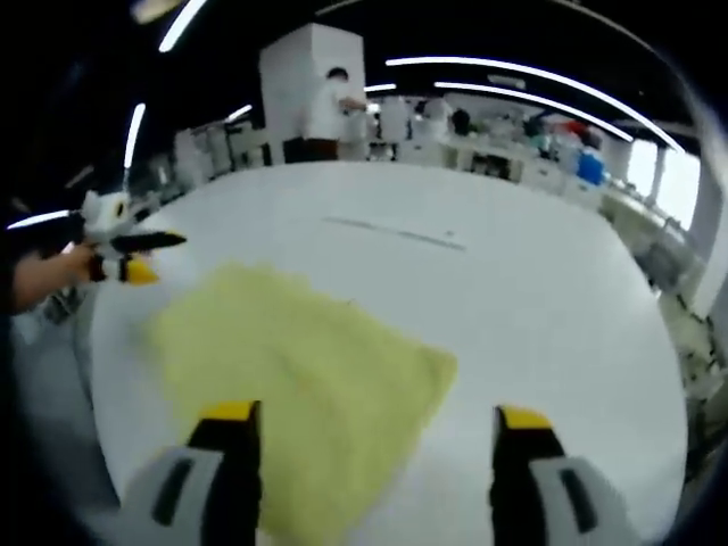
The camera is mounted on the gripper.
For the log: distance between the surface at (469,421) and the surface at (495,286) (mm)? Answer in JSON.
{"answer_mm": 185}

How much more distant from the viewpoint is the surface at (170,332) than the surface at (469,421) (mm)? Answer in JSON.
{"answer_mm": 80}

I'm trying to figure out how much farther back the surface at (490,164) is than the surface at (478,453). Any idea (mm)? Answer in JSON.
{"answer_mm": 3725}

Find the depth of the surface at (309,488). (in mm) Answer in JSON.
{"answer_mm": 123}

